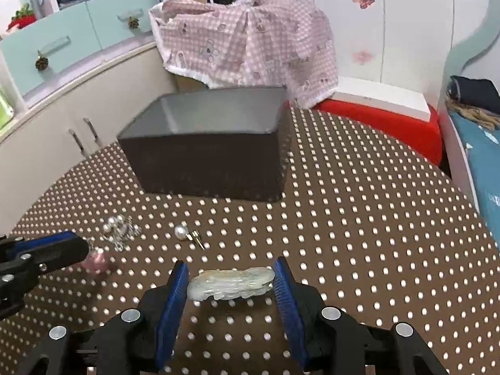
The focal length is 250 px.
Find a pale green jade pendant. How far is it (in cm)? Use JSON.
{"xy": [230, 282], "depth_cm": 11.3}
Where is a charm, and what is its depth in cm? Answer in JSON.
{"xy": [96, 260], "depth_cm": 19.3}
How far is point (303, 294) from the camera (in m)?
0.089
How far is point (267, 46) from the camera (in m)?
0.720
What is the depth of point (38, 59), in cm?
55.5
